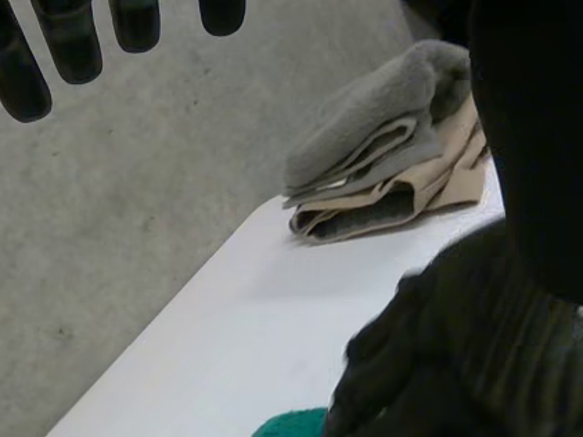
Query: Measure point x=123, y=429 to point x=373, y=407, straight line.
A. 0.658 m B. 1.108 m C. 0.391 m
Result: C
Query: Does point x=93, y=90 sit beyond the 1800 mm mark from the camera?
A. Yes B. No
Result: B
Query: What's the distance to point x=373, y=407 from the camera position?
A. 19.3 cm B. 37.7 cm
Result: A
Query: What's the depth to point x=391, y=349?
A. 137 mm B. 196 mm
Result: B
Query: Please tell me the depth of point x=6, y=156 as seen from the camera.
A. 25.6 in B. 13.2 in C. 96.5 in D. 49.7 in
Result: A
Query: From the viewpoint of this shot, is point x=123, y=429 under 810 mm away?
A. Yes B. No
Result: A
